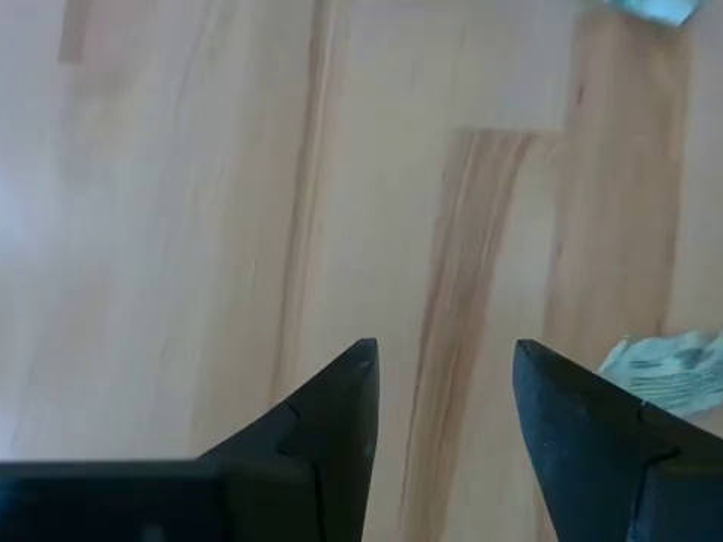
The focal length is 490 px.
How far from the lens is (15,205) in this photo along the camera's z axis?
0.224 m

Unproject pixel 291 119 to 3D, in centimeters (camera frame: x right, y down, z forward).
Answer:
(-2.8, -6.1, 20.0)

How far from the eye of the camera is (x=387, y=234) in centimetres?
18.7

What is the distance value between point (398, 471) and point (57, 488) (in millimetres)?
158

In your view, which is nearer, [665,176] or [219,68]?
[665,176]

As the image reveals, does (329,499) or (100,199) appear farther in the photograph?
(100,199)

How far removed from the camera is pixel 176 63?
21.3 centimetres

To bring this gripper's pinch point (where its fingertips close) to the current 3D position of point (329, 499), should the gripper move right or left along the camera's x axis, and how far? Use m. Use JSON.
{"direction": "left", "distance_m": 0.024}

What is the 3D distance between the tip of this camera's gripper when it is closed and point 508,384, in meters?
0.076

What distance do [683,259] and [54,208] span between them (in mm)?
252

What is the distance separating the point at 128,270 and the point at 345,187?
9.7 cm

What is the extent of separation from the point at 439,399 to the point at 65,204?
0.177m

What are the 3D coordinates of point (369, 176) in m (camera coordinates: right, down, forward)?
(0.004, -0.037, 0.191)

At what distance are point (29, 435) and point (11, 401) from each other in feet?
0.055

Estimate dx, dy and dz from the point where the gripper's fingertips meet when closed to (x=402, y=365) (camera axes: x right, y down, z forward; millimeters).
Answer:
(-4, 15, 74)

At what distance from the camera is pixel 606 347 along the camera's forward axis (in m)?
0.166

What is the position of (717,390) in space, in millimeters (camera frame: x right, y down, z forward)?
(121, 41, 154)

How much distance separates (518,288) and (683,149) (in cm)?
7.8

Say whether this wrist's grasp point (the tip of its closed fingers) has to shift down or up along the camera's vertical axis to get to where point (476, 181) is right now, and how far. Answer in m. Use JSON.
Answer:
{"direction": "up", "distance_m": 0.054}

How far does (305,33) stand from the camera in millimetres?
202

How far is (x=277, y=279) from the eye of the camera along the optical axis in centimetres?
19.5

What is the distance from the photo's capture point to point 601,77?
0.573 ft

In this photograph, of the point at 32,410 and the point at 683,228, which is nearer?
the point at 683,228

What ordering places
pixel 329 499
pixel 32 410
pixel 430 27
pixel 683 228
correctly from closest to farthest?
pixel 329 499 < pixel 683 228 < pixel 430 27 < pixel 32 410

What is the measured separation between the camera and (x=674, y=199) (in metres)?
0.165

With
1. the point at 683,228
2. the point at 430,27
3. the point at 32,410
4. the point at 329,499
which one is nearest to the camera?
the point at 329,499

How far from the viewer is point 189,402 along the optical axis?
19.9 centimetres
